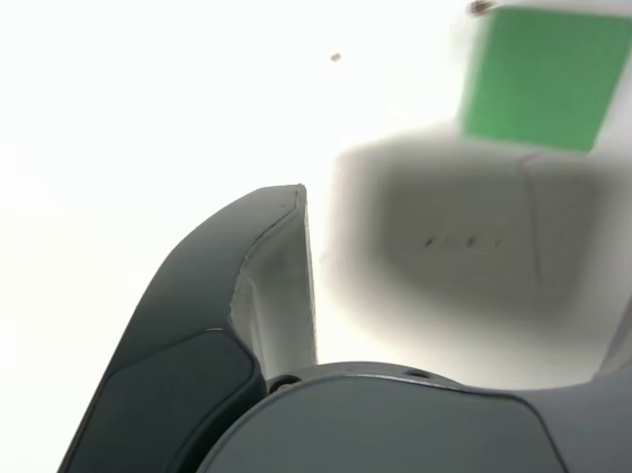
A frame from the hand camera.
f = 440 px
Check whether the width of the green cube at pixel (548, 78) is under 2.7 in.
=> Yes
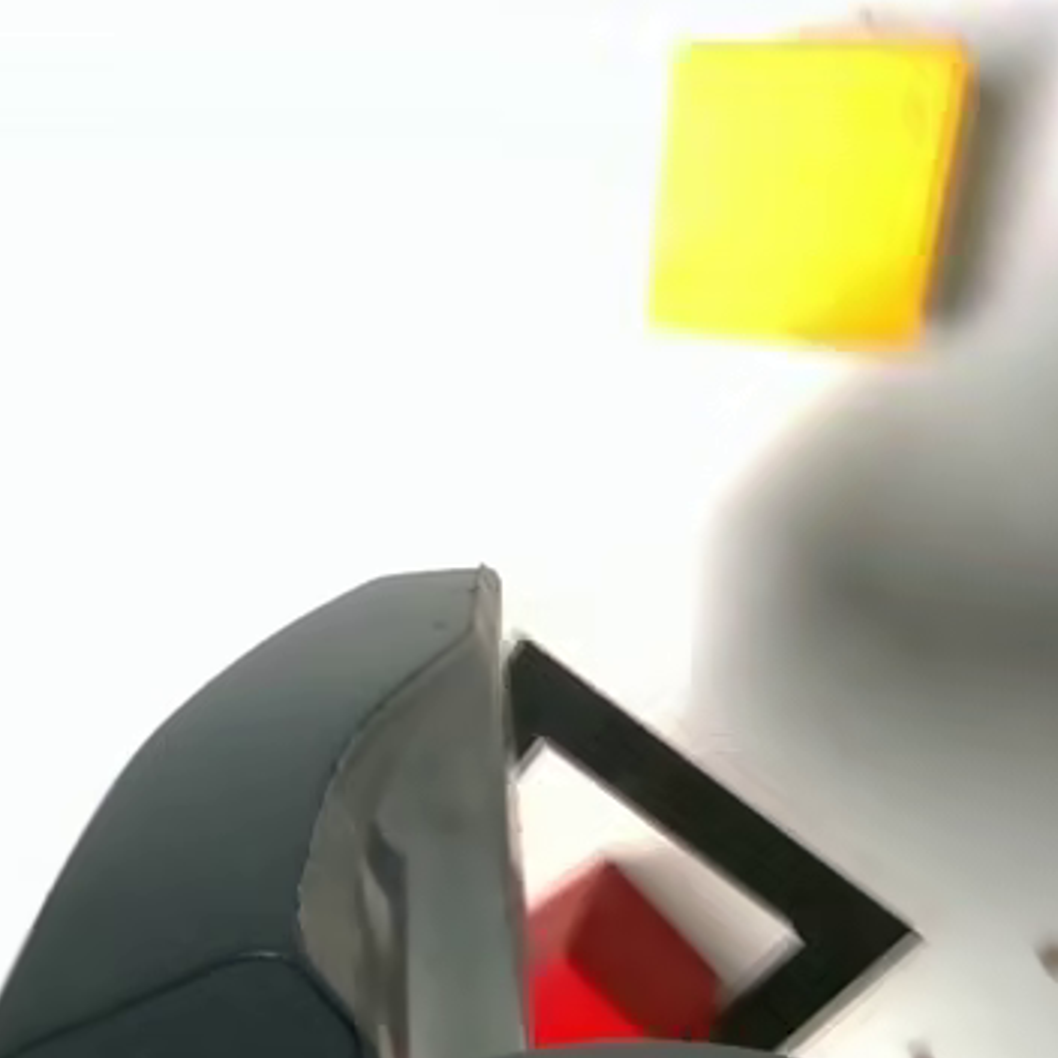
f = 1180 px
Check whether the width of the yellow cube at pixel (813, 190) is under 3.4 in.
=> Yes
